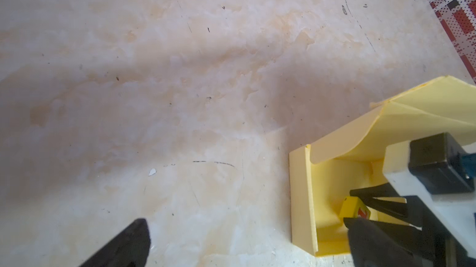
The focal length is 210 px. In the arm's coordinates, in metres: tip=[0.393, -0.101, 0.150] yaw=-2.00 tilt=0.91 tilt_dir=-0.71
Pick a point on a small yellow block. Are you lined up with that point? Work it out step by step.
Small yellow block: at (353, 210)
Spot straight below the gripper: (202, 218)
Offset right in the image ~ 0.176 m
Offset up in the image ~ 0.006 m
Image right, in the arm's axes = (cos(yaw), sin(yaw)) = (cos(-2.00), sin(-2.00)) = (-0.416, -0.909)
Image up, in the arm's axes = (-sin(yaw), cos(yaw)) = (0.909, -0.416)
Move = offset right * image right + offset up * image up = 0.176 * (-0.416, -0.909) + 0.006 * (0.909, -0.416) = (-0.068, -0.162) m
Target = tip + move = (0.393, -0.101) + (-0.068, -0.162) = (0.325, -0.263) m
Length of the move = sqrt((-0.068)**2 + (-0.162)**2) = 0.176 m
Lined up (within 0.02 m)? 0.176 >= 0.02, so no
